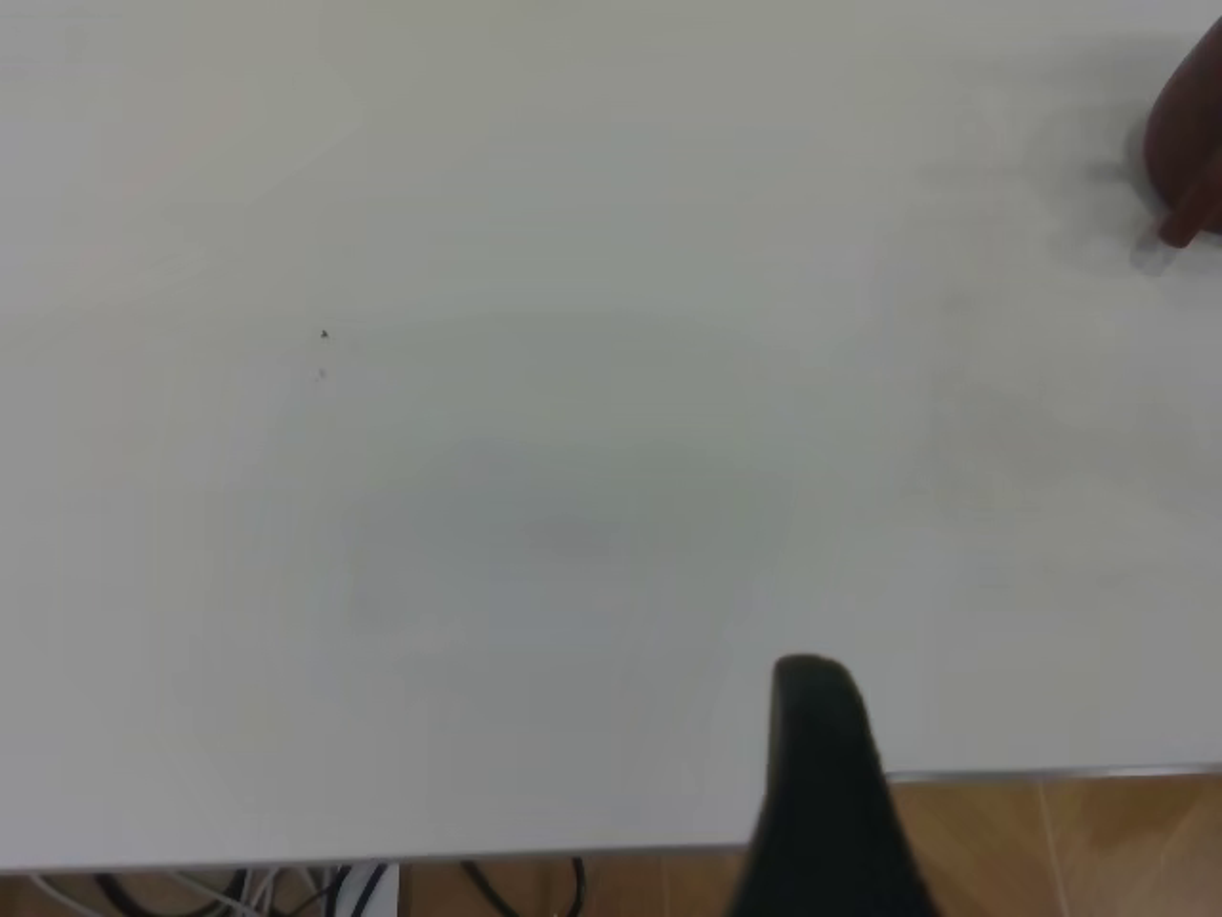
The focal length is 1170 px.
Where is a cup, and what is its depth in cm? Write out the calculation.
Pixel: (1192, 134)
Edge pixels: (1181, 63), (1181, 247)
Apparent size = 247 − 63 = 184 px
Physical size ≈ 8.1 cm
Distance from the camera = focal length × physical size ÷ apparent size = 1170 × 8.1 ÷ 184 = 51.5 cm
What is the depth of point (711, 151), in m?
0.578
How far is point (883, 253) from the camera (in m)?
0.556
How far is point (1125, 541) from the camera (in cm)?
50.4
